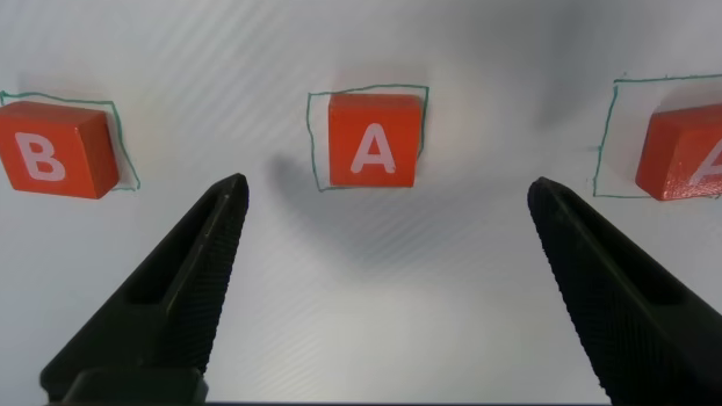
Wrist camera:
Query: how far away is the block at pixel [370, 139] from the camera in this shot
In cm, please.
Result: 12.4
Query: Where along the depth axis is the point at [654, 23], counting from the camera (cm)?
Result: 11.9
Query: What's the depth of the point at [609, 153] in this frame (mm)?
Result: 143
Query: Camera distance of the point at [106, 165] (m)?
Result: 0.136
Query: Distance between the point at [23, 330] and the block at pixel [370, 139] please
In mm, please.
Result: 213
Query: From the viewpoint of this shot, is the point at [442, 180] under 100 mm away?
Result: No.
